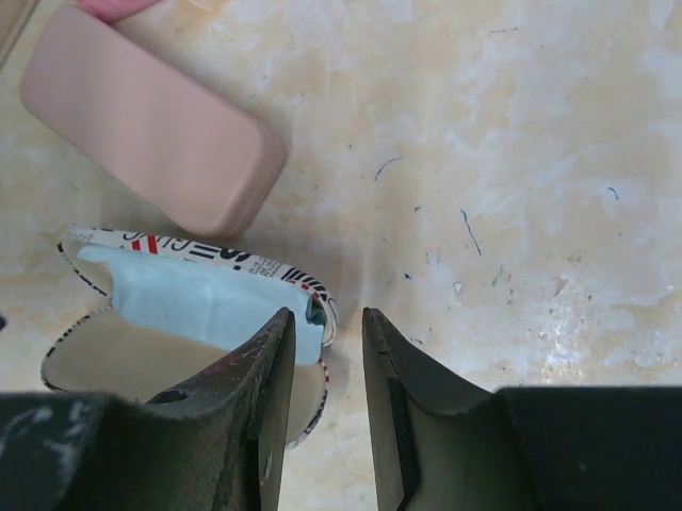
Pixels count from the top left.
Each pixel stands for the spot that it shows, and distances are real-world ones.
distance the point at [166, 315] to the point at [129, 229]: 66 mm.
the point at [433, 200] depth value: 214 mm.
the point at [318, 410] observed depth: 202 mm.
depth offset the point at [129, 229] relative to the point at [379, 160]: 43 mm.
dist the point at [318, 410] to the point at [509, 350]: 99 mm.
